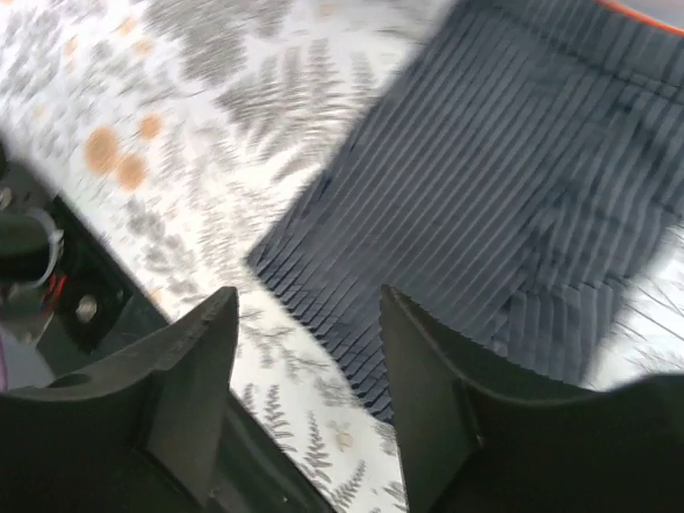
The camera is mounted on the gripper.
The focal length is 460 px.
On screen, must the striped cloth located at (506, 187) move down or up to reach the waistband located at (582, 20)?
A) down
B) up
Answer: B) up
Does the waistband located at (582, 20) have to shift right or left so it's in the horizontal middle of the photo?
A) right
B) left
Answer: B) left
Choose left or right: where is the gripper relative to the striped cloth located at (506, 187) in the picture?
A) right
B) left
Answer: B) left
